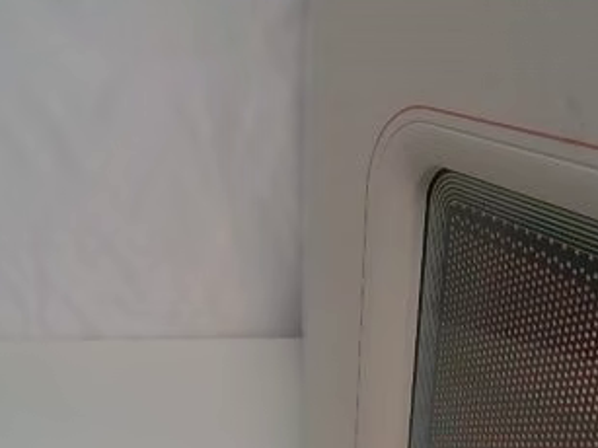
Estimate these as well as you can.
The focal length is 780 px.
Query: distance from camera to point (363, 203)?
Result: About 24.2 centimetres.
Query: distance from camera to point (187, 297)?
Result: About 57.2 centimetres.
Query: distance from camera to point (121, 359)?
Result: About 54.4 centimetres.
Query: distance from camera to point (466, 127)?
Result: About 19.0 centimetres.
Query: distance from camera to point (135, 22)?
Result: About 51.0 centimetres.
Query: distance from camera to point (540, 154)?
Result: About 16.7 centimetres.
